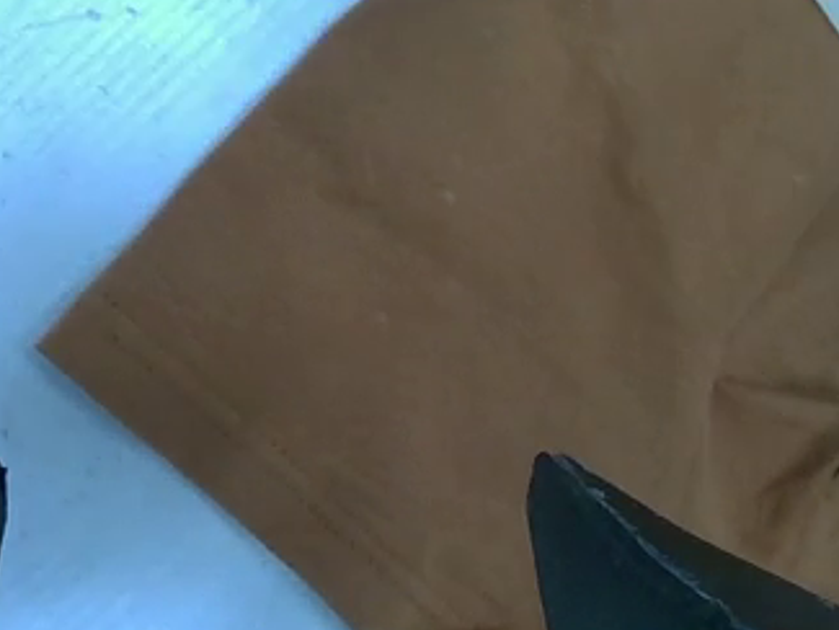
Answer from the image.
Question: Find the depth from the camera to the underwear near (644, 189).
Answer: around 22.1cm

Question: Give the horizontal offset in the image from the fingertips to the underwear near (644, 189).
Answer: right 7.9cm

